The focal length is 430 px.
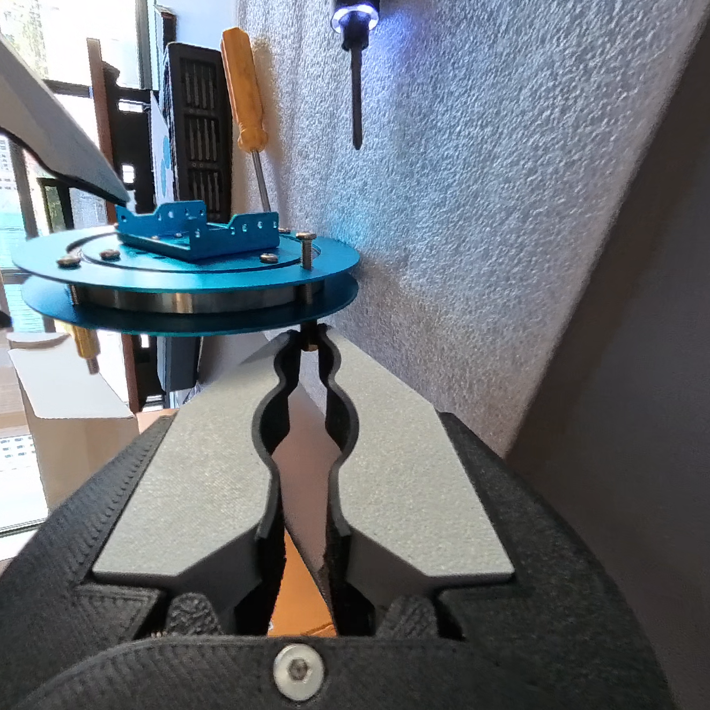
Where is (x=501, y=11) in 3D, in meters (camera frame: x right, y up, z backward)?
(0.034, 0.083, -0.113)

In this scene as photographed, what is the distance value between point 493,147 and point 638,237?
0.144ft

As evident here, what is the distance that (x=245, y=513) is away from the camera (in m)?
0.071

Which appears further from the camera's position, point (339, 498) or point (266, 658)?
point (339, 498)

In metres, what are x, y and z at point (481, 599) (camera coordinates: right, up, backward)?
(0.017, -0.035, -0.062)

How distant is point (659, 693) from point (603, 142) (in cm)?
9.4

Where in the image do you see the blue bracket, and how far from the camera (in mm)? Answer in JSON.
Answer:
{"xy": [199, 230], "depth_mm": 134}

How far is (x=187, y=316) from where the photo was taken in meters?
0.121

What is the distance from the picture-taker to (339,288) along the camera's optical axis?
0.151 metres

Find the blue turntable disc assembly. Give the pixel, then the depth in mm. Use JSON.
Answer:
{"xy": [187, 286], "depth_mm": 112}

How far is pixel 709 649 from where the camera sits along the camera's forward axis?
88mm

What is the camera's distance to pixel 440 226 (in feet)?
0.448

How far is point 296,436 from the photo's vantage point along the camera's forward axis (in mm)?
265

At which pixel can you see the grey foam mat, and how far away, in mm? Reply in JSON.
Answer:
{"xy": [494, 191], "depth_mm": 118}

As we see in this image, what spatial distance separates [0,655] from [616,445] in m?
0.115

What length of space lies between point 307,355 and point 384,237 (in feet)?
0.294

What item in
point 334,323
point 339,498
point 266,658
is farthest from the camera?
point 334,323

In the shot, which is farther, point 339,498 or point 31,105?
point 31,105

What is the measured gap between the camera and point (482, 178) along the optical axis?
12.1cm

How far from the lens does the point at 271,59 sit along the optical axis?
0.767 feet
